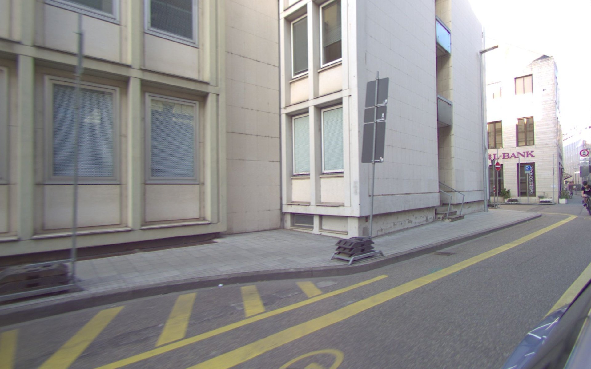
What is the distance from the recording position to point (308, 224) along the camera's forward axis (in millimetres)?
9966

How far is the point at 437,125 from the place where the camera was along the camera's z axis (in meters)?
14.4

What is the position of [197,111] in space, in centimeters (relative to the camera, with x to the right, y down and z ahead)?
(-262, -187, 850)

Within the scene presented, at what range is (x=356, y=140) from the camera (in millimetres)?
8349

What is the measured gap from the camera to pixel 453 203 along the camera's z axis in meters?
13.9

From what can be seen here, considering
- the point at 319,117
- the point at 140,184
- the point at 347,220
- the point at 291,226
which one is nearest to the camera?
the point at 140,184

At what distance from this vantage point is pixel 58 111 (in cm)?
662

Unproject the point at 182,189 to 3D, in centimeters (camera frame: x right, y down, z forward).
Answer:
(-293, 22, 823)

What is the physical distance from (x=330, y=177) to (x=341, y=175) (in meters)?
0.45

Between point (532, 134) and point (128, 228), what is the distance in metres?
38.5

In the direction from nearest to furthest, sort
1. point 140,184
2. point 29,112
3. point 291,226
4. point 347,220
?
point 29,112 → point 140,184 → point 347,220 → point 291,226

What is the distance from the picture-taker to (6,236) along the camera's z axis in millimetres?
5821

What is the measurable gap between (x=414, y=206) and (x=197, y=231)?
7.18 meters

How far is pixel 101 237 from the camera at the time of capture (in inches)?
265

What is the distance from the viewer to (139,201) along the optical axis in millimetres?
7292

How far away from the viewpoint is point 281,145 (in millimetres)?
10581

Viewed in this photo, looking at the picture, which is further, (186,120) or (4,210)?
(186,120)

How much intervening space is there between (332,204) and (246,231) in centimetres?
284

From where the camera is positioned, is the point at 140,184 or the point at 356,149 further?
the point at 356,149

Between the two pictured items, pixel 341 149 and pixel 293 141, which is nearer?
pixel 341 149

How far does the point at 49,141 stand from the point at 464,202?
1454 cm

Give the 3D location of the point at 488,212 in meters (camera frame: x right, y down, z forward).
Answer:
(9.67, 1.51, 14.99)

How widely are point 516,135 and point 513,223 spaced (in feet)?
68.6
